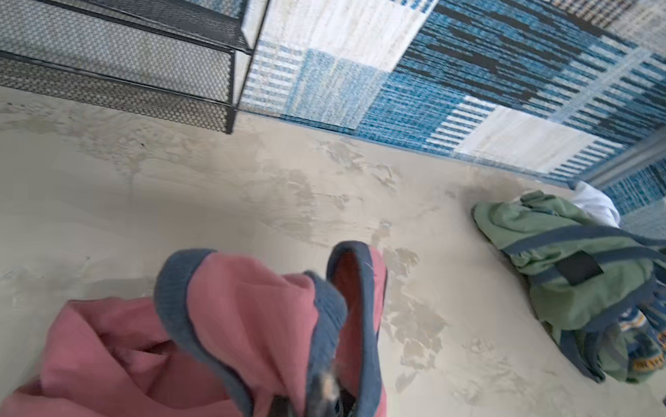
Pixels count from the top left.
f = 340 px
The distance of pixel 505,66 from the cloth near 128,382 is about 58.6 centimeters.
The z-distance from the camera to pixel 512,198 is 66.6 centimeters.
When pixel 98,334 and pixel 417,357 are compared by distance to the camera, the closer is pixel 98,334.
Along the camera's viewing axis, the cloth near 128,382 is 25.1 centimeters out.
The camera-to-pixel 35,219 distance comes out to 30.6 centimeters.
